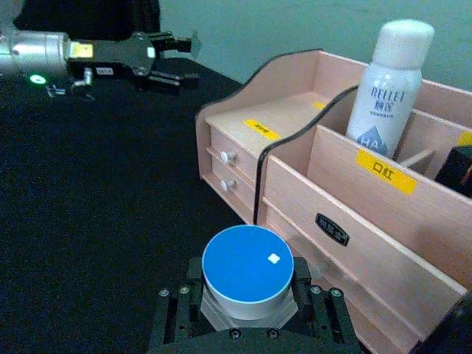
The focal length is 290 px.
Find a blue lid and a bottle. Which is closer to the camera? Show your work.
Blue lid: at (248, 261), depth ≈ 15.0 cm
Bottle: at (391, 82), depth ≈ 21.4 cm
Compare the depths: 15.0 < 21.4
Closer: blue lid
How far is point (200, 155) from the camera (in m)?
0.35
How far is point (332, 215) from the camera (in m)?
0.21
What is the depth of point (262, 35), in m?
0.58
